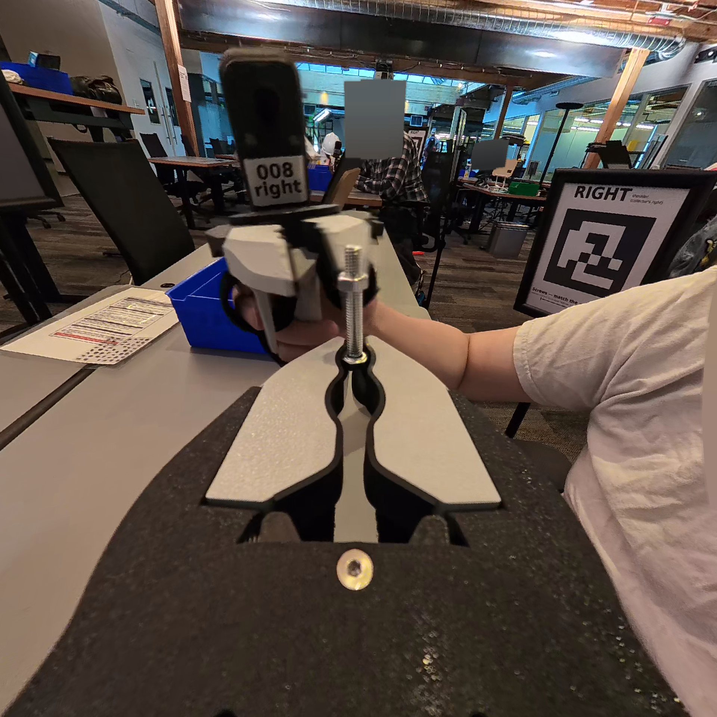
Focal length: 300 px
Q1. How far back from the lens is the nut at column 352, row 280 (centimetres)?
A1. Approximately 9.7cm.

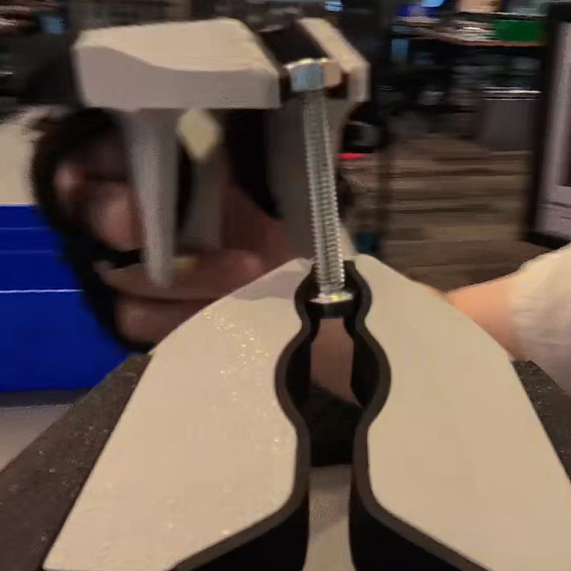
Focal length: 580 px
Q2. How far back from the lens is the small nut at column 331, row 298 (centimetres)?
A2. Approximately 11.5cm.

